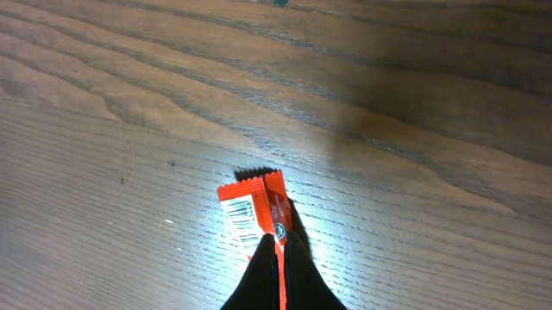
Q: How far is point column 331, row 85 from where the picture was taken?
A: It's roughly 129 mm from the lens.
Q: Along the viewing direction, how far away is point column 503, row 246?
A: It's roughly 122 mm from the lens.
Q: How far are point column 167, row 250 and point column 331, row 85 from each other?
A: About 134 mm.
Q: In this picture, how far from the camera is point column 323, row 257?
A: That's 144 mm.
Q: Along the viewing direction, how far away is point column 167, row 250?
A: Somewhere near 169 mm.
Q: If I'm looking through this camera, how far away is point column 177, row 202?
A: It's 161 mm away.
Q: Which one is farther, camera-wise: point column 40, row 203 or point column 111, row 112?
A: Probably point column 40, row 203.
